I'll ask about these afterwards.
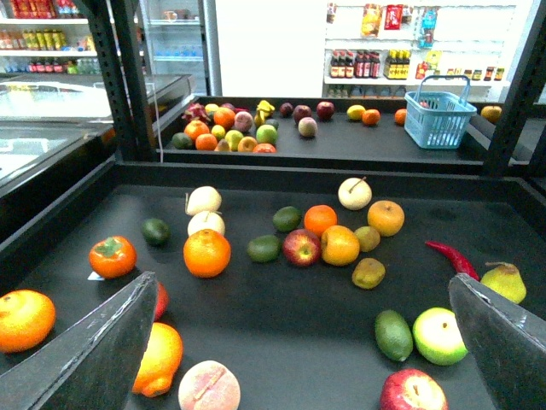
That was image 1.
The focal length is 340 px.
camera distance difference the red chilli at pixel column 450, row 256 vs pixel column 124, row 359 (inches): 25.9
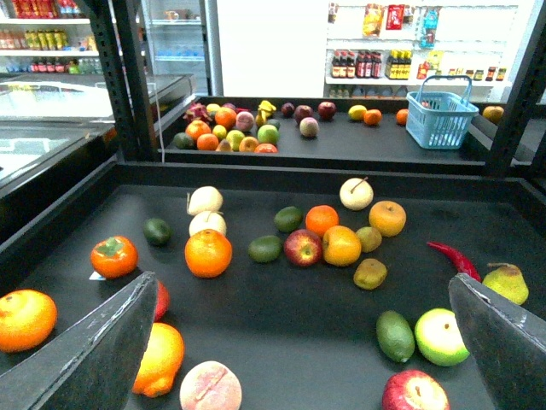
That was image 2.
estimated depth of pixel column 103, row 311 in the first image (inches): 3.2
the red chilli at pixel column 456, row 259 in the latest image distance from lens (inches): 28.4
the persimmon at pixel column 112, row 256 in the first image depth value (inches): 26.4
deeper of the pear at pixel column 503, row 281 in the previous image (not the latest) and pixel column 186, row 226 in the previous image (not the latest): pixel column 186, row 226 in the previous image (not the latest)
